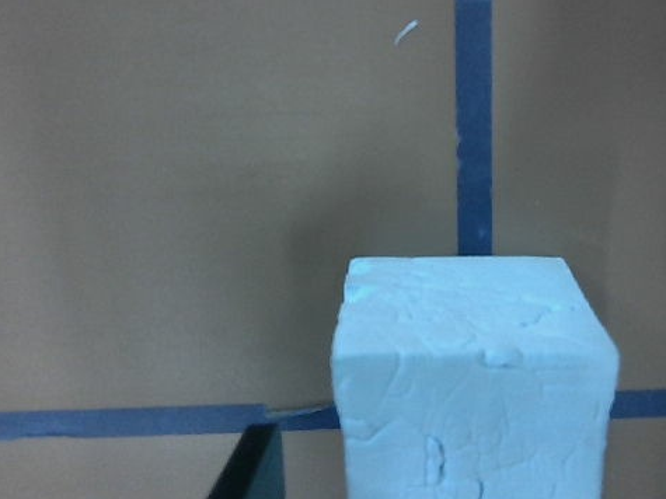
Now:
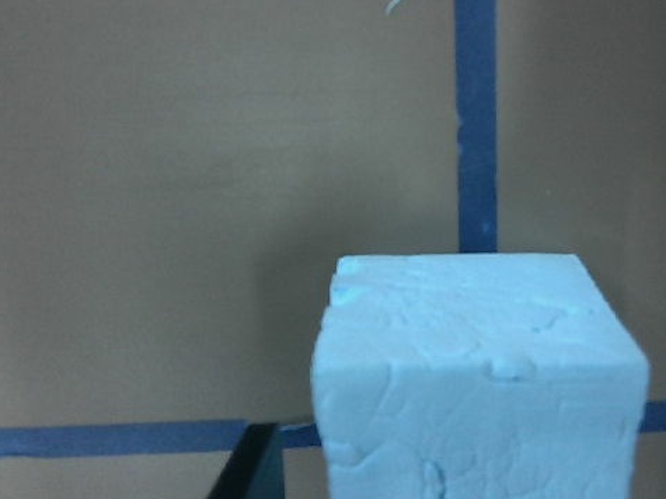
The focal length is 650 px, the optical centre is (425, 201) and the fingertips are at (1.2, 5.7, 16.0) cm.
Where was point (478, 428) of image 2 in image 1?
[473, 408]
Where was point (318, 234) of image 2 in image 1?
[333, 238]
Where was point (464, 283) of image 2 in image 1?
[462, 283]
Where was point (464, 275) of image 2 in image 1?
[462, 275]
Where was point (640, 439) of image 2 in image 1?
[616, 421]
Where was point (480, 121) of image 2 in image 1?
[477, 138]
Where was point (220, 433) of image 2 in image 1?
[242, 417]
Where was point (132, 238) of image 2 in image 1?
[165, 241]
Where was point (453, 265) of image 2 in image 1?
[453, 267]
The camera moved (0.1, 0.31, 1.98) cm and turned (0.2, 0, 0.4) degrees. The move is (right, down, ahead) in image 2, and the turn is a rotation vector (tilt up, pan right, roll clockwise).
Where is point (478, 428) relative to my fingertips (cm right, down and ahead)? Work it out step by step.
In image 1: (473, 408)
Lens distortion: small
With the camera's turn undone = (473, 408) rotated by (-0.2, 0, -0.4) degrees = (475, 410)
Parallax in y = 410 - 428 = -18 px
Pixels from centre = 410 - 201 = 209 px
Depth = (focal length × move down - pixels from centre × move ahead) / parallax = (650 × 0.31 - 209 × 1.98) / (-18) = (201.5 - 413.82) / (-18) = -212.32 / (-18) = 11.8 cm
Right of the camera = (x - centre x) × depth / focal length = (478 - 425) × 11.8 / 650 = 1.0 cm
Down from the camera = (y - centre y) × depth / focal length = (428 - 201) × 11.8 / 650 = 4.1 cm
Offset = (right, down, depth) - fingertips = (1.0, 4.1, 11.8) - (1.2, 5.7, 16.0) = (-0.2, -1.6, -4.2) cm
Would closing now pinch that exact spot? no
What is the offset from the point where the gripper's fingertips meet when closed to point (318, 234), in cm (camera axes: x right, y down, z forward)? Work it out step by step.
In image 1: (333, 238)
Lens distortion: small
With the camera's turn undone = (333, 238) rotated by (-0.2, 0, -0.4) degrees = (333, 241)
Parallax in x = 333 - 318 = 15 px
Pixels from centre = 333 - 425 = -92 px
Depth = (focal length × move right - pixels from centre × move ahead) / parallax = (650 × 0.1 - (-92) × 1.98) / 15 = (65 - (-182.16)) / 15 = 247.16 / 15 = 16.5 cm
Right of the camera = (x - centre x) × depth / focal length = (318 - 425) × 16.5 / 650 = -2.7 cm
Down from the camera = (y - centre y) × depth / focal length = (234 - 201) × 16.5 / 650 = 0.8 cm
Offset = (right, down, depth) - fingertips = (-2.7, 0.8, 16.5) - (1.2, 5.7, 16.0) = (-3.9, -4.9, 0.5) cm
Would closing now pinch that exact spot? no
